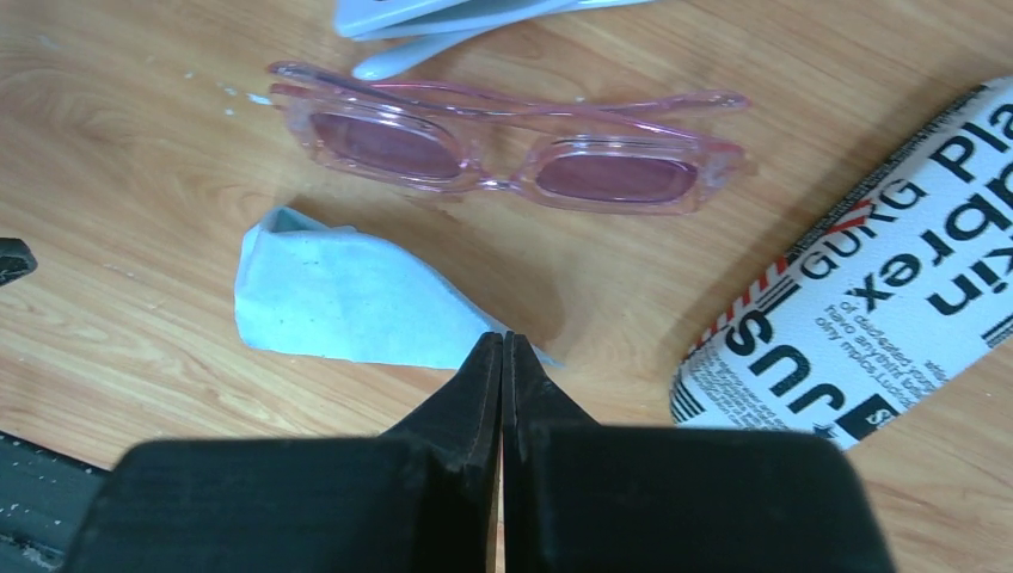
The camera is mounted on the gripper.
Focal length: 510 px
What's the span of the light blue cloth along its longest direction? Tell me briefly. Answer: Around 100 mm, longest side.
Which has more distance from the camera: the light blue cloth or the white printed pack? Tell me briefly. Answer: the light blue cloth
